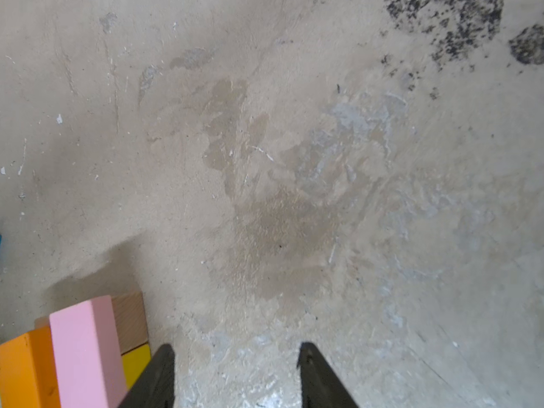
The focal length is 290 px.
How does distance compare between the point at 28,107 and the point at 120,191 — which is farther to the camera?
the point at 28,107

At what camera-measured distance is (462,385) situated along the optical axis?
0.143m

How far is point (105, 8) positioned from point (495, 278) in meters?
0.314

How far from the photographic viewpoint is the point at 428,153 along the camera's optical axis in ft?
0.520

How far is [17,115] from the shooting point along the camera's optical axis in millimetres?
228

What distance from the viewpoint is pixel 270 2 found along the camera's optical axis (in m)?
0.189

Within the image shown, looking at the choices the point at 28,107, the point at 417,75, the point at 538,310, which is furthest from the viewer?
the point at 28,107

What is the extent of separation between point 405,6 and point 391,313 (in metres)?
0.158

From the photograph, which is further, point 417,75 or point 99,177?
point 99,177

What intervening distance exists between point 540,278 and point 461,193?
45mm

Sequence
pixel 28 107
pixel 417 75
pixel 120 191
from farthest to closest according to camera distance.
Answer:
pixel 28 107, pixel 120 191, pixel 417 75

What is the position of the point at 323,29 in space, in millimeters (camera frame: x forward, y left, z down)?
(179, -30, -100)

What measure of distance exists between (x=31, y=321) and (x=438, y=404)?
0.263 meters

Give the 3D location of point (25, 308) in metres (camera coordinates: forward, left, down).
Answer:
(0.199, 0.190, 0.076)

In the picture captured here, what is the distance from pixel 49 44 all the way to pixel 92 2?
2.09 inches

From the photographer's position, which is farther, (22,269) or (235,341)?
(22,269)

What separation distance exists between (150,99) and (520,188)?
0.720 ft

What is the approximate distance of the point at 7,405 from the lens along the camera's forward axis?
0.455 feet

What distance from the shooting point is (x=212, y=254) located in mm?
174

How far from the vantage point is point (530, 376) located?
0.458 feet

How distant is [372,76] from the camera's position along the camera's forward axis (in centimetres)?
16.9

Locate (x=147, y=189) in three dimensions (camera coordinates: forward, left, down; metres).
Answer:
(0.190, 0.087, -0.009)

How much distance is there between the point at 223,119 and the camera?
185 mm
